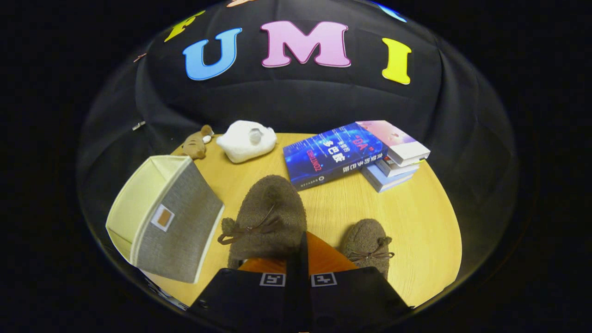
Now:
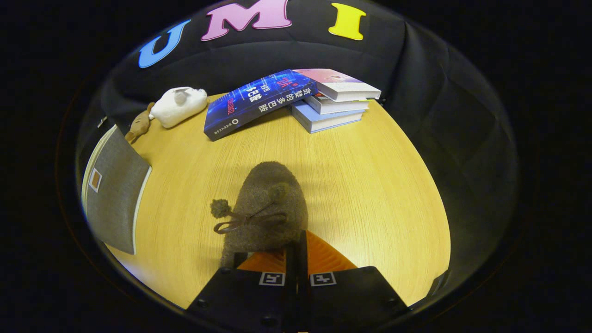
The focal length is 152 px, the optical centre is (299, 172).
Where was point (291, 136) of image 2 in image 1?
[364, 194]
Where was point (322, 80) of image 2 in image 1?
[388, 142]
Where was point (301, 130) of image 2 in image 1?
[371, 189]
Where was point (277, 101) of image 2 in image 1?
[357, 164]
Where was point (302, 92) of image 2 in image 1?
[376, 157]
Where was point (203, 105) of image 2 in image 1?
[273, 145]
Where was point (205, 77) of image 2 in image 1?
[266, 109]
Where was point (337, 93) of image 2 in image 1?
[403, 160]
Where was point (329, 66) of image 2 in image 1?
[383, 116]
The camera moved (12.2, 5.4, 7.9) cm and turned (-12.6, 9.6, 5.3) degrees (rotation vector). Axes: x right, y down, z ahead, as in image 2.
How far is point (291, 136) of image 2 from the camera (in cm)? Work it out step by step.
Same point in image 1: (364, 194)
Lens distortion: too large to triangulate
Depth by eye ≈ 30.1 cm
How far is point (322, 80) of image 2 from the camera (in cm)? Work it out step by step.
Same point in image 1: (388, 142)
Lens distortion: too large to triangulate
Depth by eye ≈ 28.7 cm
